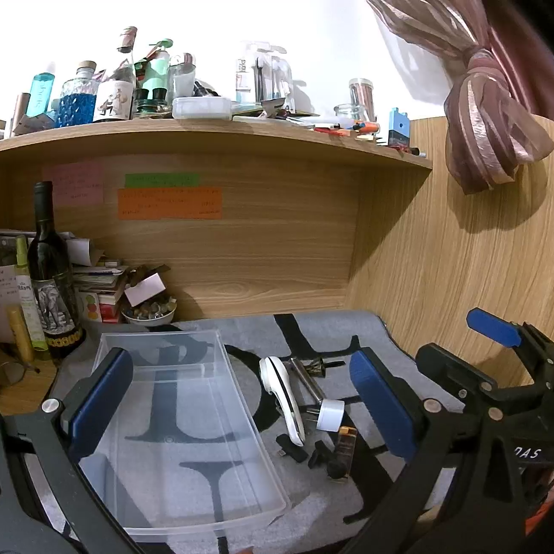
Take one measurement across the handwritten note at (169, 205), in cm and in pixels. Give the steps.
True size ≈ 6.0 cm
Edge pixels: (169, 187), (170, 218)
Size in the image = sqrt((170 - 169)^2 + (218 - 187)^2) = 31 px
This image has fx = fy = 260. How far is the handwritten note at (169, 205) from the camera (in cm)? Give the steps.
Depth = focal length * true size / size in the image = 260 * 6.0 / 31 = 50.3 cm
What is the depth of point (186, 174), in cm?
46.8
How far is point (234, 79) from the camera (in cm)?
38.9
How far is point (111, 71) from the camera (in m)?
0.233
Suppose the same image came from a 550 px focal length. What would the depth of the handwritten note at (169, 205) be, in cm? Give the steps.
Depth = focal length * true size / size in the image = 550 * 6.0 / 31 = 106.5 cm
